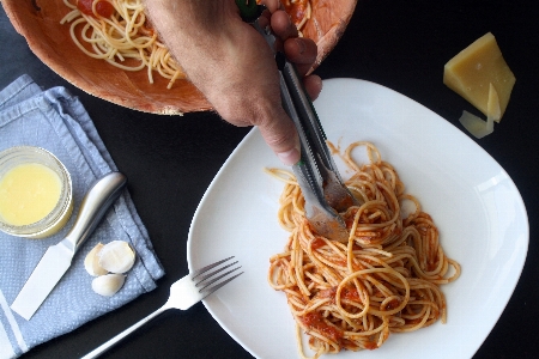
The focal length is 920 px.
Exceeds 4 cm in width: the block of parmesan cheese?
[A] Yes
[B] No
A
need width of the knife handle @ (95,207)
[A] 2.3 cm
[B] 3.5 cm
A
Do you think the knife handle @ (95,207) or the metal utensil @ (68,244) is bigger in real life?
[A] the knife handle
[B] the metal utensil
B
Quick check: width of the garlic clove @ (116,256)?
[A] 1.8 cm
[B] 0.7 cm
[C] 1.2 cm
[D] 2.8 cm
D
